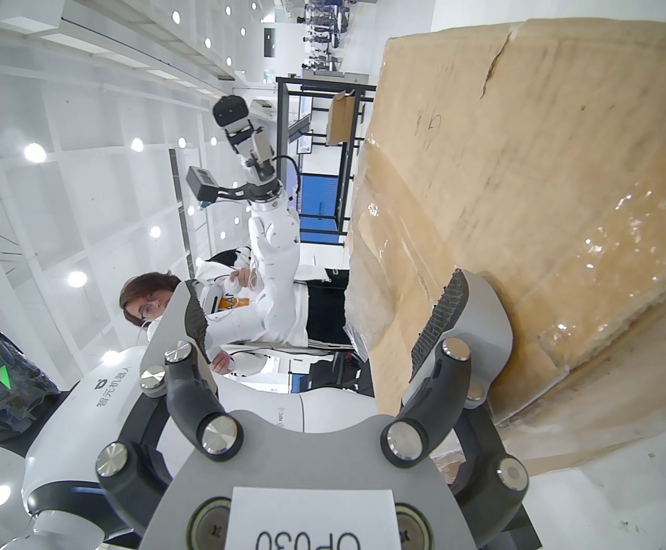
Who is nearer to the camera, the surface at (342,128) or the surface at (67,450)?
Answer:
the surface at (67,450)
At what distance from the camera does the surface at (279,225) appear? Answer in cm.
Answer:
52.2 cm
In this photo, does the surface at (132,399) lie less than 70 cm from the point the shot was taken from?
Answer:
yes
